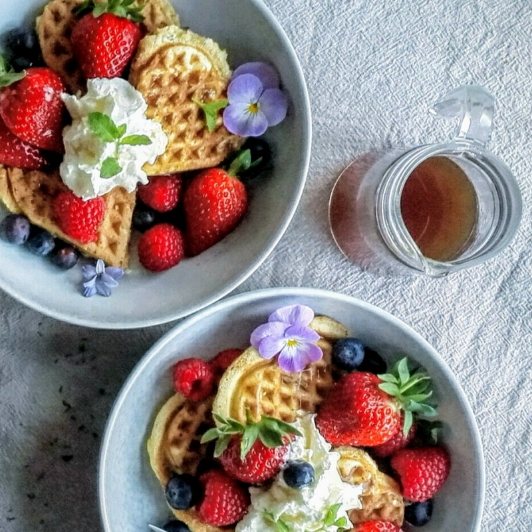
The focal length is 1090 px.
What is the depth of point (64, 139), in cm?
42.5
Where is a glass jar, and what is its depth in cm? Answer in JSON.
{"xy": [429, 199], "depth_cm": 45.1}
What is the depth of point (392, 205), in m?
0.429
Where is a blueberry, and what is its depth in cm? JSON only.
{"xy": [181, 491], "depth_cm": 43.8}
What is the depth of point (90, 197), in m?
0.427
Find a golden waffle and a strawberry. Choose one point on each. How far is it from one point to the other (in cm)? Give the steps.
Golden waffle: at (175, 92), depth ≈ 43.8 cm
Strawberry: at (373, 405), depth ≈ 43.1 cm
Offset across the image ≈ 14.8 cm
Depth offset = 43.8 - 43.1 = 0.7 cm
Distance = √(offset across the image² + depth offset²) = √(14.8² + 0.7²) = 14.8 cm
